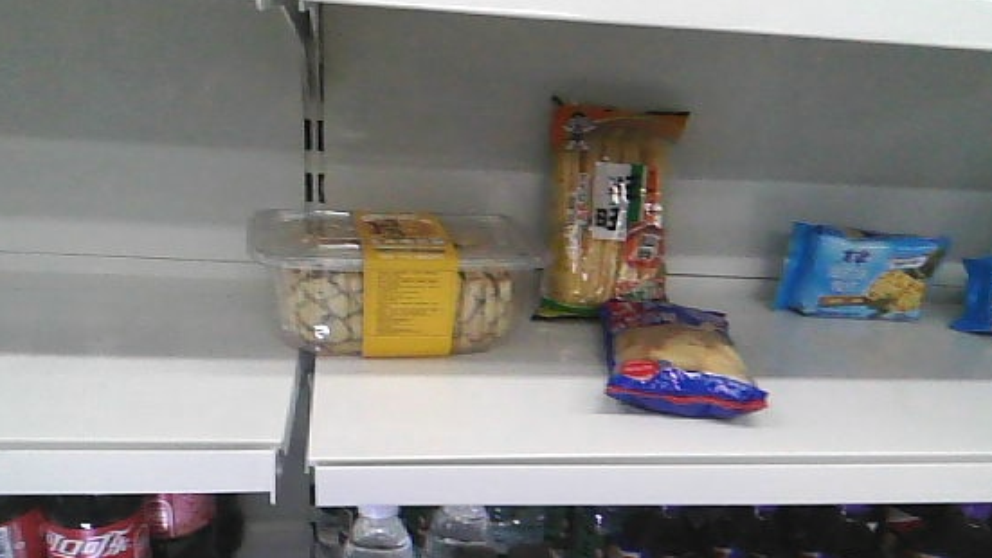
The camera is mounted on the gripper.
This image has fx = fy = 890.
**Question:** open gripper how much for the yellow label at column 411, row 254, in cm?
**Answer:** 7.2

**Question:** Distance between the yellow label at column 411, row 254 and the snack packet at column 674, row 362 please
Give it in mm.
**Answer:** 216

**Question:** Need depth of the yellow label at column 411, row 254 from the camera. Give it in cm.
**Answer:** 68.3

